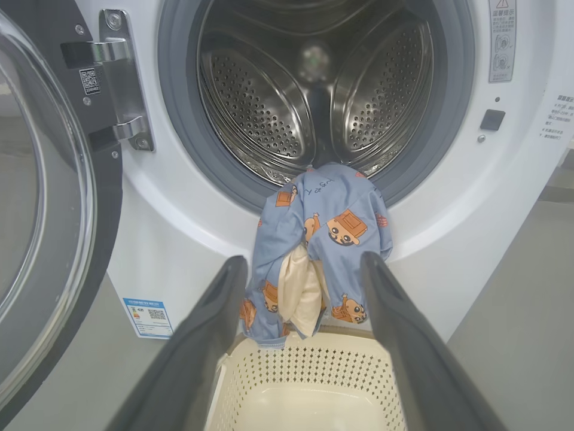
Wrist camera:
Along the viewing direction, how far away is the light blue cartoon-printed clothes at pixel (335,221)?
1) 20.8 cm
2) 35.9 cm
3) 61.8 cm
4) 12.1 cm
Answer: 2)
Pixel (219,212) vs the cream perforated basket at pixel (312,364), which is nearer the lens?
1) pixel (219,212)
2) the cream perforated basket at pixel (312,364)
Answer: 1)
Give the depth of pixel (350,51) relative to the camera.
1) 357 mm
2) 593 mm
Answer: 2)
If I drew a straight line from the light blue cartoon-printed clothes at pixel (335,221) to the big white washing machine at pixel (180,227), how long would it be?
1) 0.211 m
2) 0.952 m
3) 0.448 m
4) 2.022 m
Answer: 1)
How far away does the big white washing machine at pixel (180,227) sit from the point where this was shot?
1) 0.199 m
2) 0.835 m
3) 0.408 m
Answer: 3)
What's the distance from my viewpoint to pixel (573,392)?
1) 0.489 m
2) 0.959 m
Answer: 1)
